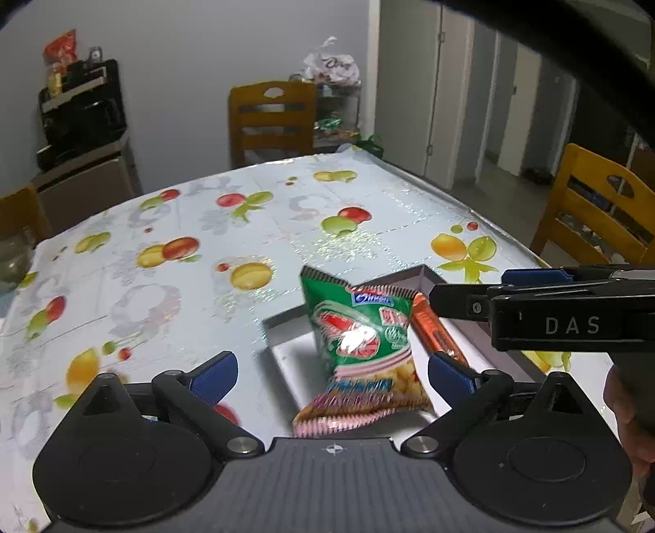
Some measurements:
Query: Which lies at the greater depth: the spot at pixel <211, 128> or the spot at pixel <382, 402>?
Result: spot at pixel <211, 128>
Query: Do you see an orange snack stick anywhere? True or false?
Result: True.
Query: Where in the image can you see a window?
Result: Can't see any window.
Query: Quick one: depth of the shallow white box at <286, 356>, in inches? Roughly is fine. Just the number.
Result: 11
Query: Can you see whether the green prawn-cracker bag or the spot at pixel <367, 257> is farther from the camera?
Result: spot at pixel <367, 257>
